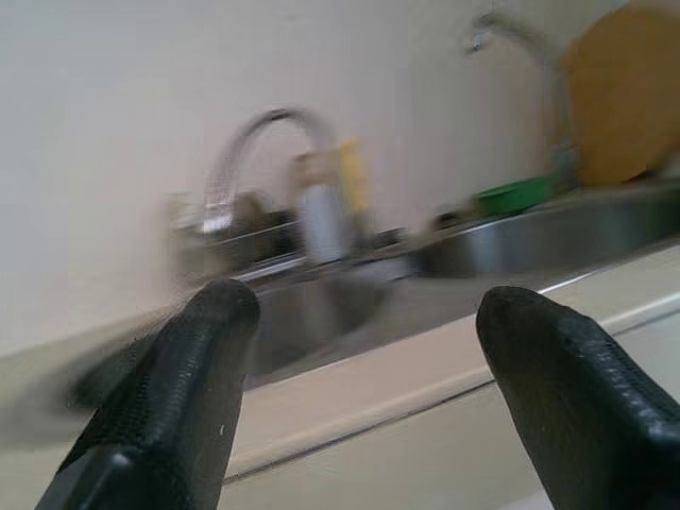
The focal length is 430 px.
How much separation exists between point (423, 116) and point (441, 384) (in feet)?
2.295

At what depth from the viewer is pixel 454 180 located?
0.854 metres

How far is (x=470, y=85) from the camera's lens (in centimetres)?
85.5

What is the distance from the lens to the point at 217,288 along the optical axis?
0.093m

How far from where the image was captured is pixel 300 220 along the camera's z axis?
753 millimetres

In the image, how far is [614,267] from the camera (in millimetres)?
336

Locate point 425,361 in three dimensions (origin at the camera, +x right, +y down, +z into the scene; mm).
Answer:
(51, 66, 267)

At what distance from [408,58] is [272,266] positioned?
1.566 feet

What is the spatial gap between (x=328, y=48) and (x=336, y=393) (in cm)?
71.8

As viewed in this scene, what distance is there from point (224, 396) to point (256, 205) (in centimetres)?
65.2

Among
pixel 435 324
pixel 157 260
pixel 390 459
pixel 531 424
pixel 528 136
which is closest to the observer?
pixel 531 424

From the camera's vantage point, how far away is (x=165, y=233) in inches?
29.38

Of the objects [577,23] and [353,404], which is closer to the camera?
[353,404]

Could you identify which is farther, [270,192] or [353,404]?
[270,192]

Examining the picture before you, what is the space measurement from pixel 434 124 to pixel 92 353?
689 millimetres

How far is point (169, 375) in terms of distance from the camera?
0.063 m

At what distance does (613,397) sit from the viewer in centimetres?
6.1

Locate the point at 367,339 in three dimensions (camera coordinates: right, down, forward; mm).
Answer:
(19, 66, 339)

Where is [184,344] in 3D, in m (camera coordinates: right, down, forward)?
(-0.025, 0.014, 0.070)

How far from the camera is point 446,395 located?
0.234 metres

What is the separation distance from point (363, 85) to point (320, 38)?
0.382 ft

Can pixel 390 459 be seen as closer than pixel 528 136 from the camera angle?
Yes

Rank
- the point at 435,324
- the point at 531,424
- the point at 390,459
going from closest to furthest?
1. the point at 531,424
2. the point at 390,459
3. the point at 435,324
